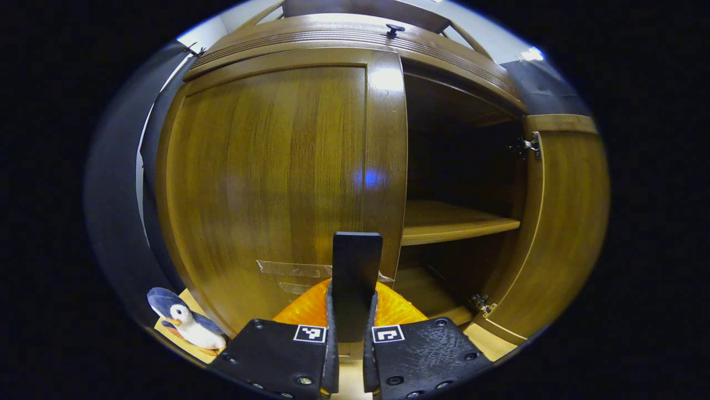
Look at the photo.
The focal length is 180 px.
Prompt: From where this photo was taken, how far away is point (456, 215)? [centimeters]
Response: 24.4

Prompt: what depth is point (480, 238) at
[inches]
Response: 11.6

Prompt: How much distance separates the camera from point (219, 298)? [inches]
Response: 5.8

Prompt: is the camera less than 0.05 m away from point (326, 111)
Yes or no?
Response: No

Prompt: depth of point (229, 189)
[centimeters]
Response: 12.5

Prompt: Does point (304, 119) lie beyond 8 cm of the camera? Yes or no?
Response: Yes

